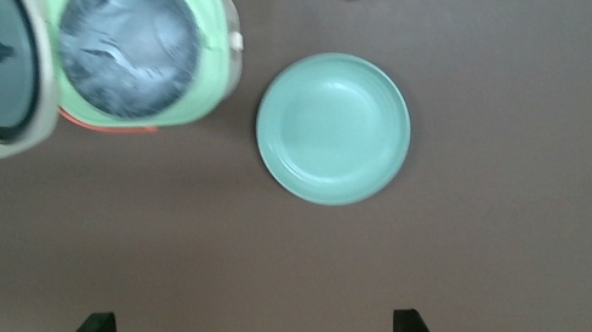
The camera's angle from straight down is 14 deg.
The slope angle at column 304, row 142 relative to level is 1 deg.
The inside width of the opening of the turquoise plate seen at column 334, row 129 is 19 centimetres.
